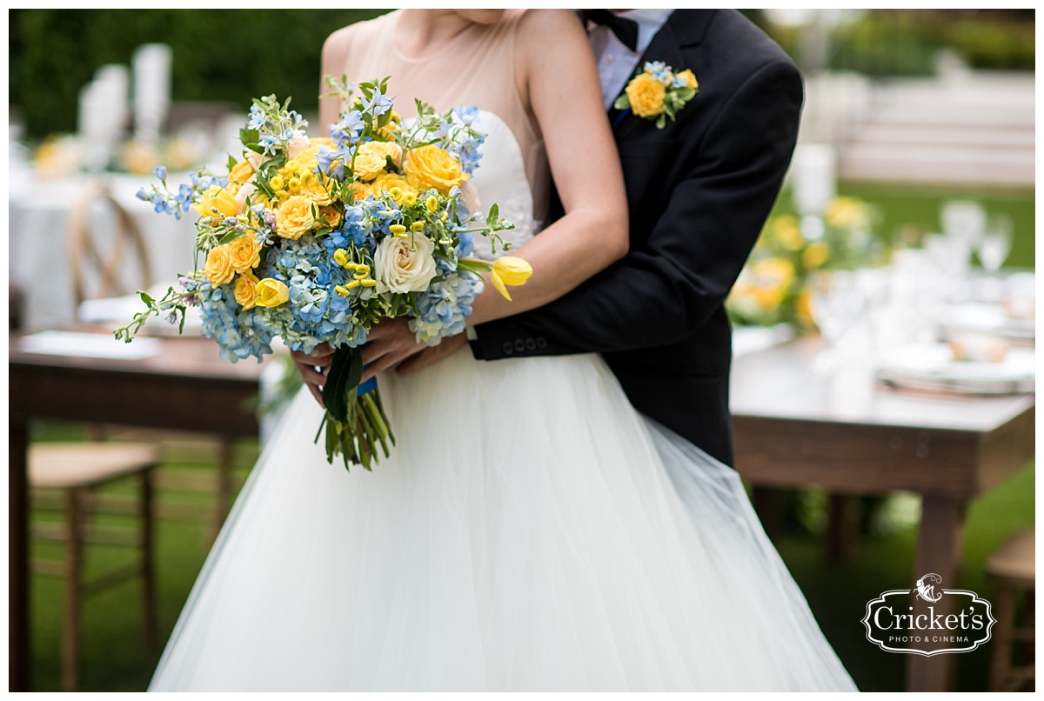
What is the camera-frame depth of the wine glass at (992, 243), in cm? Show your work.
Edges: (1007, 216), (984, 270)
Actual size across the line of sight: about 22.6 cm
Apparent size = sqrt((1007 - 984)^2 + (270 - 216)^2) = 59 px
Focal length: about 1220 px
Depth = focal length * actual size / apparent size = 1220 * 22.6 / 59 = 467.3 cm
